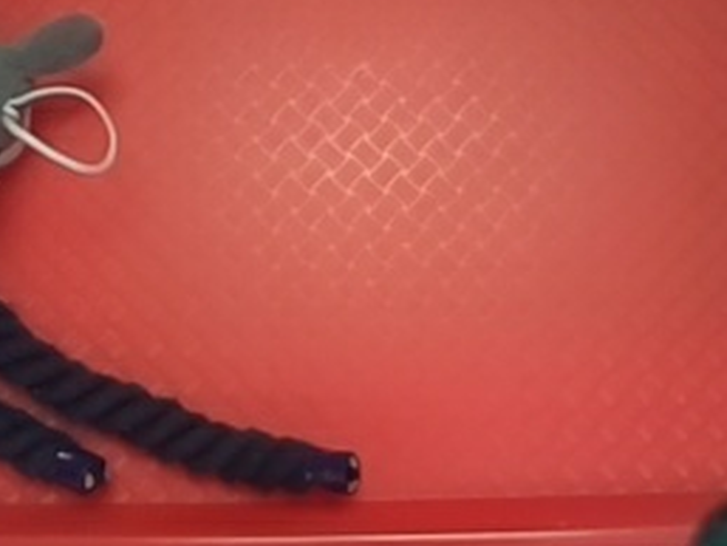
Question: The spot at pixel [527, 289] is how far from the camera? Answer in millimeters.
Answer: Approximately 286 mm.

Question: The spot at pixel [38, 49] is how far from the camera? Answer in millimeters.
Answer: 255 mm.

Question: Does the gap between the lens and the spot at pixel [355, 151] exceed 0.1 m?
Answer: Yes.

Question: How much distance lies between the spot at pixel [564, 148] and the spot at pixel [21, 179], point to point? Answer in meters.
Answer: I get 0.168 m.

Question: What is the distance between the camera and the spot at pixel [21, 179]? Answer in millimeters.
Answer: I'd estimate 286 mm.

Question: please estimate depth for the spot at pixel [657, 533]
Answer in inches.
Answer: 10.4 in, roughly.

